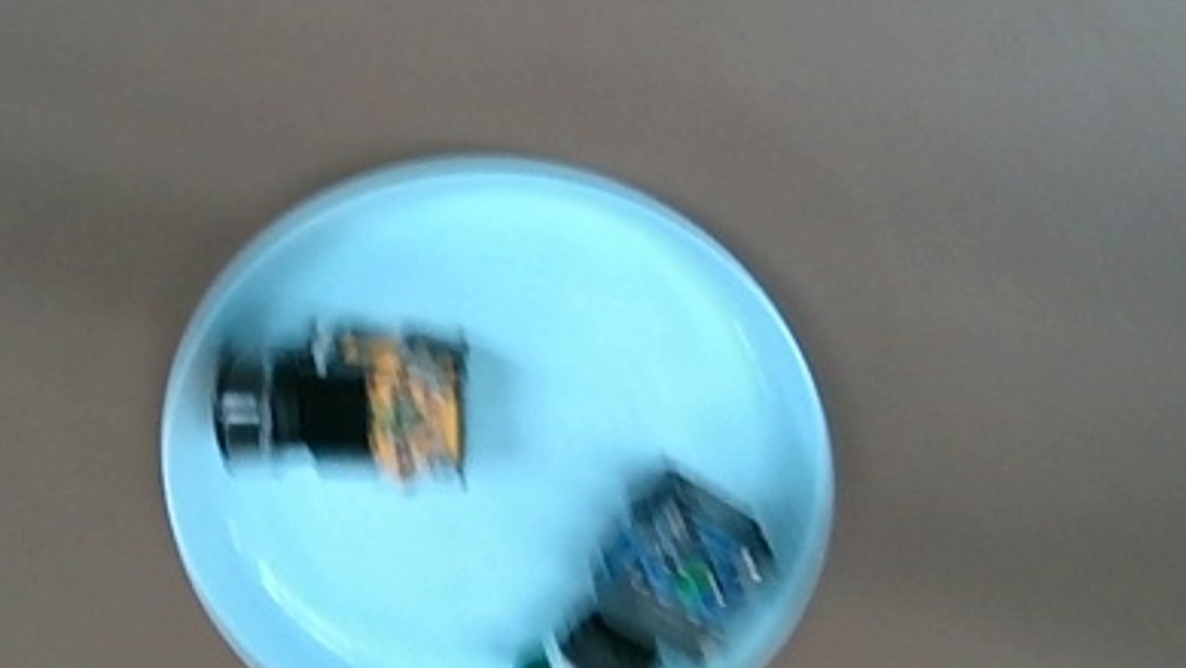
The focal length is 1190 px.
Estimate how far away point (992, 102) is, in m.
0.301
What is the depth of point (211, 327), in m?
0.322
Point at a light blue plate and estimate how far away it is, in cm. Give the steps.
Position in the image: (629, 352)
Endpoints: (163, 466), (830, 466)
Apparent size = 830 - 163 = 667 px
Actual size ~ 18.5 cm
Depth = focal length * actual size / apparent size = 1190 * 18.5 / 667 = 33.0 cm
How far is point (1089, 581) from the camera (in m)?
0.339
